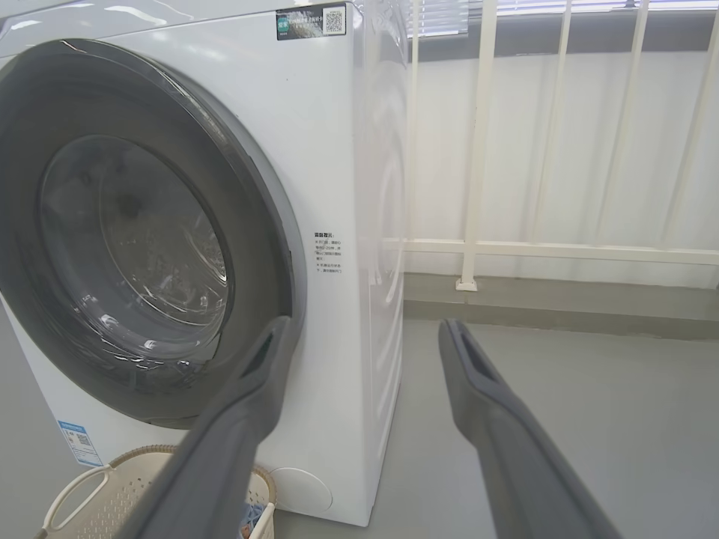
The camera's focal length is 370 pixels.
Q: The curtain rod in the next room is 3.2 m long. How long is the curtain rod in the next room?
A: 3.2 m
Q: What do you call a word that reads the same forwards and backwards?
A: It is called a palindrome.
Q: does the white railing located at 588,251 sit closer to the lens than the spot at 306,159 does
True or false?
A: False
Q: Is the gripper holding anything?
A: No, nothing between its fingers.
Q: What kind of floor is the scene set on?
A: It is a plain, smooth grey floor.
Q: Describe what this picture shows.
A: A white front-loading washing machine with a dark round door stands beside a white railing, with a light-coloured basket in front of it and two gripper fingers in the foreground.
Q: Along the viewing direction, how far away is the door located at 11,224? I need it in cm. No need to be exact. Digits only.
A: 48
